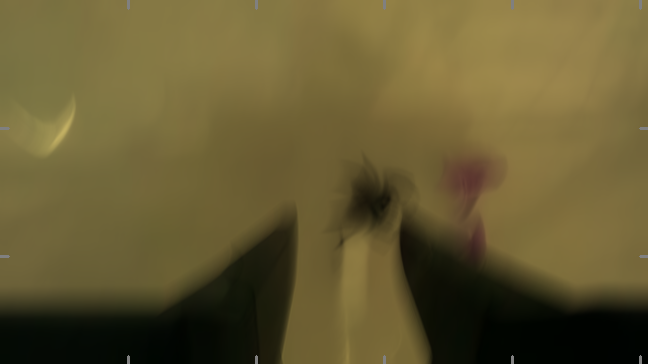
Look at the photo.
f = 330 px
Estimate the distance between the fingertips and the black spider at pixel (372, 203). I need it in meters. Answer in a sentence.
The gap between the jaw tips and the black spider at pixel (372, 203) is about 0.032 m.
